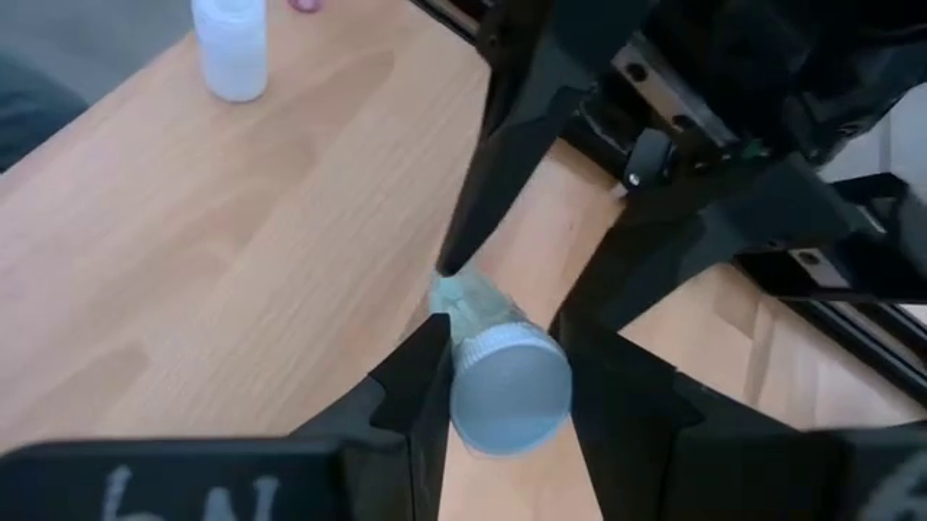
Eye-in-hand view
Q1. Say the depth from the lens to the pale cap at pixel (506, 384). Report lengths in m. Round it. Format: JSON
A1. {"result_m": 0.09}

